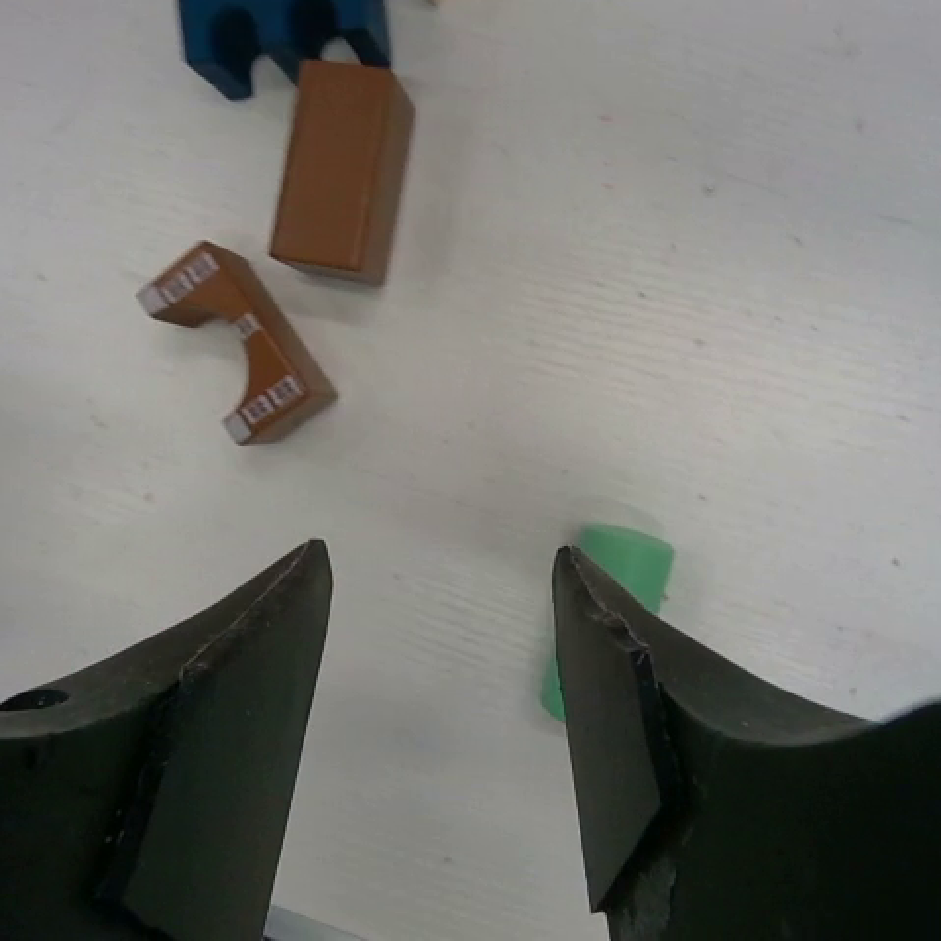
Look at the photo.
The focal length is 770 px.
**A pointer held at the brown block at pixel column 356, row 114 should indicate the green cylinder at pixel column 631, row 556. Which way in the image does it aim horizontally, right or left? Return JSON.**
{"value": "right"}

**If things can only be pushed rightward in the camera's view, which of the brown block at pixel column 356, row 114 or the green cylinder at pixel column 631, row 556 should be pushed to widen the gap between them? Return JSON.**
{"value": "the green cylinder"}

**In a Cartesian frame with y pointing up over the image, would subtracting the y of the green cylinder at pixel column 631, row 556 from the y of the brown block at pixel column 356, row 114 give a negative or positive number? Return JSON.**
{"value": "positive"}

